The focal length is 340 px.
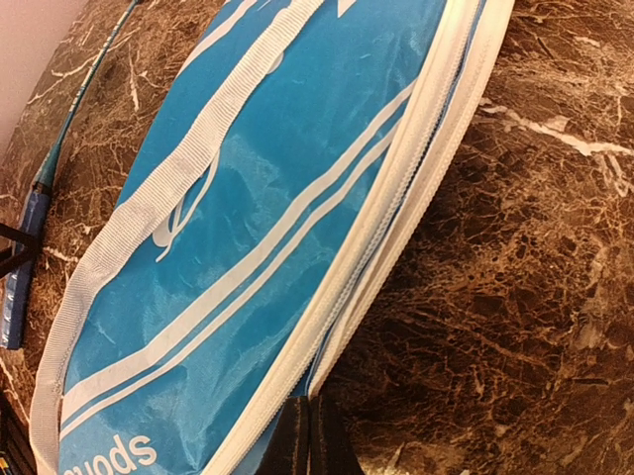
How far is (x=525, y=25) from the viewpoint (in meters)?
0.137

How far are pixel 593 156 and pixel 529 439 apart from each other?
0.413 feet

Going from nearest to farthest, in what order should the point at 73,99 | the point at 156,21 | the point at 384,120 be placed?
the point at 384,120 → the point at 156,21 → the point at 73,99

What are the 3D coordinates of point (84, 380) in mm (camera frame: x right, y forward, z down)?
(-107, 128, 68)

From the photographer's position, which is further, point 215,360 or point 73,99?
point 73,99

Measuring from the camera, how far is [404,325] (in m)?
0.131

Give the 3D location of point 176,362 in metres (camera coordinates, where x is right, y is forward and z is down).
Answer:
(-0.053, 0.125, 0.051)

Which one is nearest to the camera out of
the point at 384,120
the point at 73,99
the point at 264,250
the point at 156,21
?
the point at 384,120

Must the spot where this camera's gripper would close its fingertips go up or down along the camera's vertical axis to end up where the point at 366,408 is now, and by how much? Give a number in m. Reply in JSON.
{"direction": "down", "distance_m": 0.019}

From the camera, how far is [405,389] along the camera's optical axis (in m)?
0.125

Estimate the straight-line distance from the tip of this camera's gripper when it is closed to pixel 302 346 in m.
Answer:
0.020

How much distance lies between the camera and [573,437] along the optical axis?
0.092 metres

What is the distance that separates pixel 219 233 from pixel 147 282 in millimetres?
44

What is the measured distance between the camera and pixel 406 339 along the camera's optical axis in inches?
5.10

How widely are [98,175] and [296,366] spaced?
228 millimetres

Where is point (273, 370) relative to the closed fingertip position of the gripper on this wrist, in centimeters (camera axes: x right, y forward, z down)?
(-1.2, 1.4, -0.8)

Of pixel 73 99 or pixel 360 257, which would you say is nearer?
pixel 360 257

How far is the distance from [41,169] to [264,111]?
0.266m

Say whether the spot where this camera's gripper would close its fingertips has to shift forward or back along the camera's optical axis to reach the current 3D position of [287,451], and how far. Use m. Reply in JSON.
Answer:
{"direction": "back", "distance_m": 0.029}

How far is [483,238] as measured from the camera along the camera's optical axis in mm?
127

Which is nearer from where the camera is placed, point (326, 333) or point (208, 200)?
point (326, 333)

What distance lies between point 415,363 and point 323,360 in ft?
0.154

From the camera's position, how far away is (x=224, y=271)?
126 millimetres

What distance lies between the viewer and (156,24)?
26.6 cm

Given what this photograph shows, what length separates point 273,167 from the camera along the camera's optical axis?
119mm

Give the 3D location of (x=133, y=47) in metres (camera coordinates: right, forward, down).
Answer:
(-0.174, 0.270, -0.190)

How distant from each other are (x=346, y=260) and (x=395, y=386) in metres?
0.064
